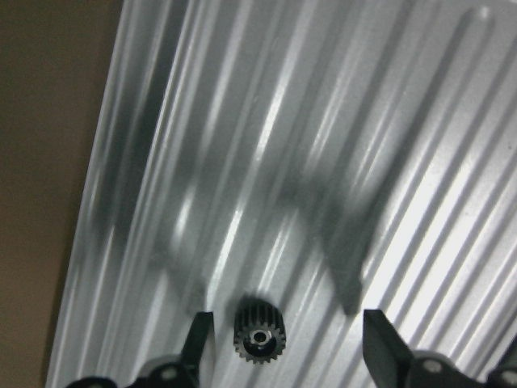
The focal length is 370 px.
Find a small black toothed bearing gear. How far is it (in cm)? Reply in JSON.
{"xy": [259, 339], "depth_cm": 15.3}
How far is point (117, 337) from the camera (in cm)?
16.3
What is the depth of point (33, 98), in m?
0.133
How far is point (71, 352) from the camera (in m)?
0.165
